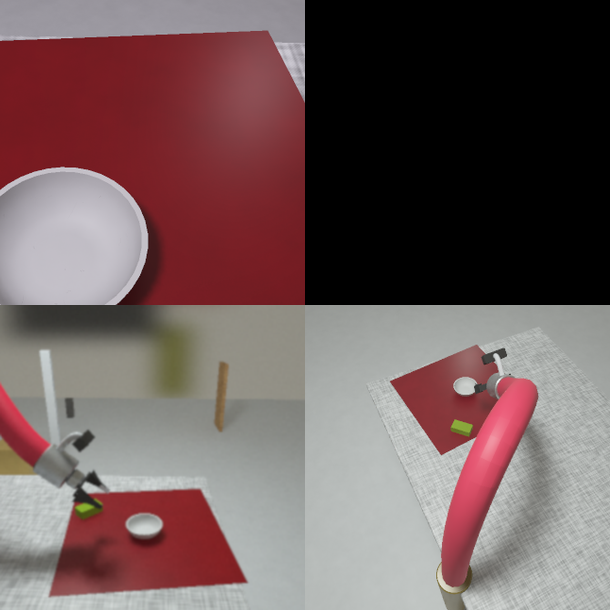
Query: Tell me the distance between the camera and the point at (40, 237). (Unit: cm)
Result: 24.9
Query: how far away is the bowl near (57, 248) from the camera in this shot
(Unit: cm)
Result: 24.6
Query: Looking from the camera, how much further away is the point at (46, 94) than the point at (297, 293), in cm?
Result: 7.7
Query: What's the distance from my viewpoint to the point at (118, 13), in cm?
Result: 142.2
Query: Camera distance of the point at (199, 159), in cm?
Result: 29.7
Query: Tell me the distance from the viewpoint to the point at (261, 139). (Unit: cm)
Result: 31.1
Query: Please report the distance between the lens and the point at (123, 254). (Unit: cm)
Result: 24.0
